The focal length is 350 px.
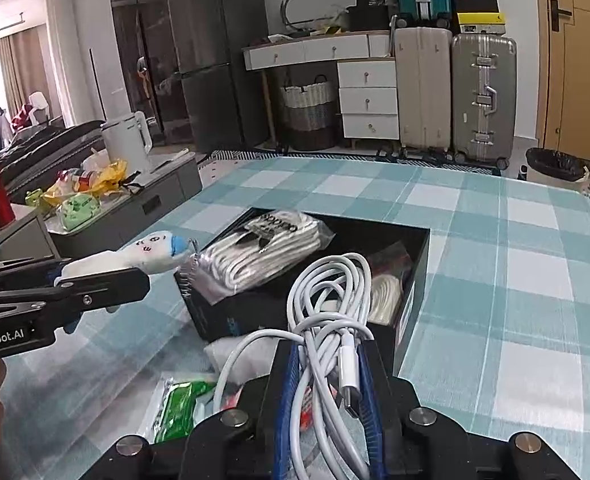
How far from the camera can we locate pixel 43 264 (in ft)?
0.622

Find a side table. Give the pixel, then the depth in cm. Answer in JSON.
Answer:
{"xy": [122, 208], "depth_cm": 97.5}

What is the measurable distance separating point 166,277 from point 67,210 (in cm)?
69.1

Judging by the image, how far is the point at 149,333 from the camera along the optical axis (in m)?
0.320

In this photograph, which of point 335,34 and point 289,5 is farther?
point 289,5

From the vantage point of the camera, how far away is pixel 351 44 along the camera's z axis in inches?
68.06

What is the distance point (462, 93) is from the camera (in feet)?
5.119

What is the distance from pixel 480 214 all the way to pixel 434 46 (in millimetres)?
1525

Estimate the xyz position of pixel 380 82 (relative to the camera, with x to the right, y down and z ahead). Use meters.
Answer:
(0.457, -0.888, 1.776)

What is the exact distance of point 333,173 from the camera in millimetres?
609

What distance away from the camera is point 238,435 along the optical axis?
0.072m

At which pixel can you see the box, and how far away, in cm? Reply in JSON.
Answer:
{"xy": [415, 282], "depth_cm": 22.8}

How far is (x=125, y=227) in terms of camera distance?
0.992 meters

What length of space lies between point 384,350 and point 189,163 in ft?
3.856

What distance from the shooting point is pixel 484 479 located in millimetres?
56

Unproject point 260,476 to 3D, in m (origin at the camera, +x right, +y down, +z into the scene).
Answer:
(-0.009, 0.051, 0.063)

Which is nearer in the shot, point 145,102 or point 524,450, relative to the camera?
point 524,450

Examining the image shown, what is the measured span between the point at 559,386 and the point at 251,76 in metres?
2.445

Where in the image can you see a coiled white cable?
(333,305)
